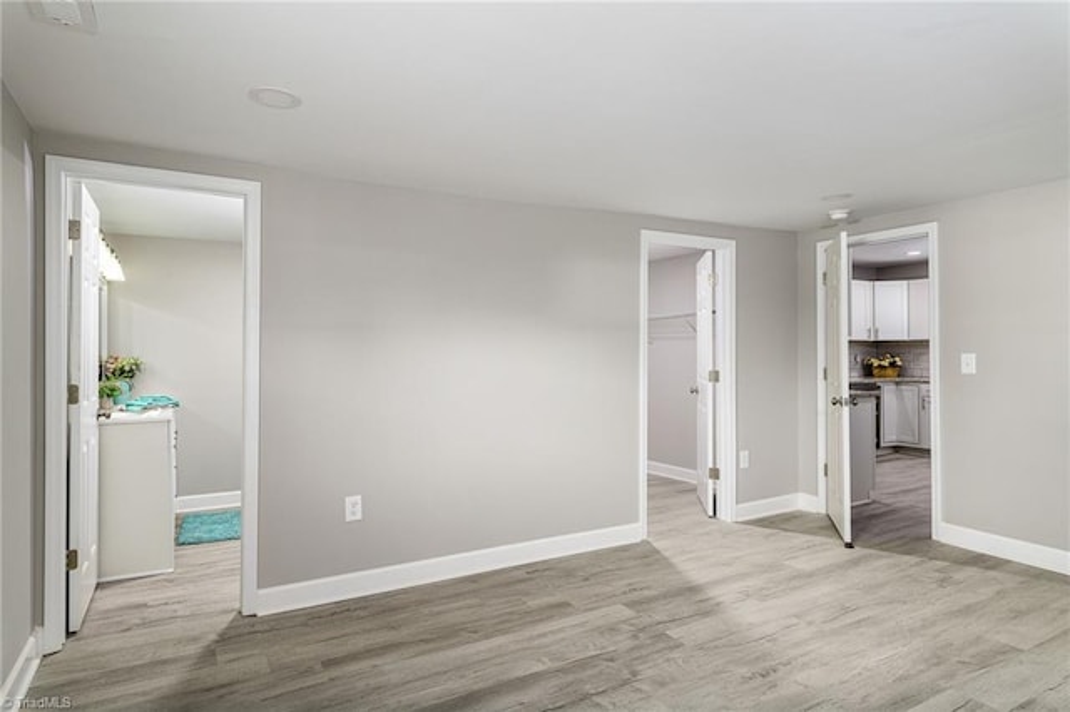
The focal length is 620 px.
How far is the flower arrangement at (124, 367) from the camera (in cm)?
500.4
